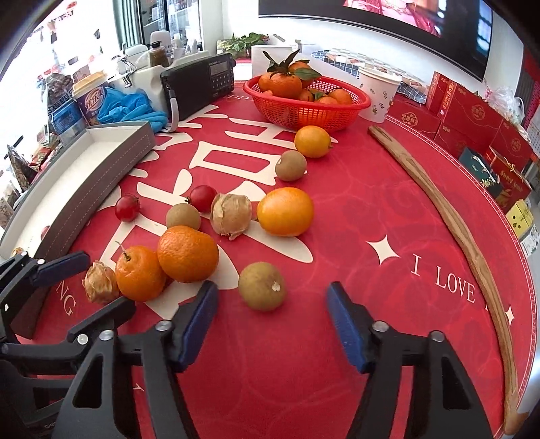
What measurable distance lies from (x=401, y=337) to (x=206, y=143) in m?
0.25

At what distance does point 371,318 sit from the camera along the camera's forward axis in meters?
0.08

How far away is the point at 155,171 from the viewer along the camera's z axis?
195mm

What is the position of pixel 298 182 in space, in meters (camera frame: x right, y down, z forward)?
(0.024, -0.043, 0.181)

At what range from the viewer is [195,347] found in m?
0.07

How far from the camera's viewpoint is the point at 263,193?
0.565 feet

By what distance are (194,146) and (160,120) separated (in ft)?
0.30

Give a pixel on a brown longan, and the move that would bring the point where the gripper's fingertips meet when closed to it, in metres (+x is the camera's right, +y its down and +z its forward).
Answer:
[262,286], offset (-0.006, -0.008, -0.026)

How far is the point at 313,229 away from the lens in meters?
0.15

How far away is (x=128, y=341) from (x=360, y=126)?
13.35 inches

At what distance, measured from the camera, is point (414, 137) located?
0.26 m

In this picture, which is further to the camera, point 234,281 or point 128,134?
point 128,134

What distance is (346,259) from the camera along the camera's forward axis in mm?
137

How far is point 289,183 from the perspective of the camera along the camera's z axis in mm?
180

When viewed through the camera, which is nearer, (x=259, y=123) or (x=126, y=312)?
(x=126, y=312)

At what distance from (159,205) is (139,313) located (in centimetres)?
9.6

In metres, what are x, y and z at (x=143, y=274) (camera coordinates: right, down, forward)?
(-0.074, 0.025, 0.103)

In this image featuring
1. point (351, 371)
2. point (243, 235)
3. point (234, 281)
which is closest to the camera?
point (351, 371)
